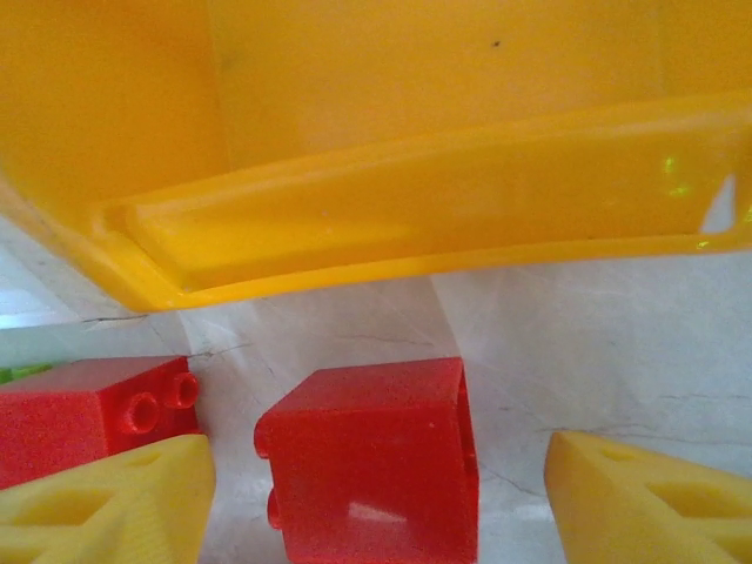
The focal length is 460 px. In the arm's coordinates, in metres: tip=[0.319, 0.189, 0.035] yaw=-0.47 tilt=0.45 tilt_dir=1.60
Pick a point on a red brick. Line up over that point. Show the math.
Red brick: at (370, 465)
Going straight down, the gripper lands at: (377, 457)
Gap right in the picture ≈ 0.000 m
Gap up in the picture ≈ 0.002 m
Picture right, in the arm's axes = (cos(yaw), sin(yaw)) = (cos(-0.47), sin(-0.47)) = (0.892, -0.453)
Picture up, in the arm's axes = (-sin(yaw), cos(yaw)) = (0.453, 0.892)
Move = gap right * picture right + gap up * picture up = 0.000 * (0.892, -0.453) + 0.002 * (0.453, 0.892) = (0.001, 0.002) m
Target = tip + move = (0.319, 0.189) + (0.001, 0.002) = (0.320, 0.191) m
Length of the move = sqrt(0.001^2 + 0.002^2) = 0.002 m
Lined up to begin with (within 0.02 m)? 0.002 < 0.02, so yes
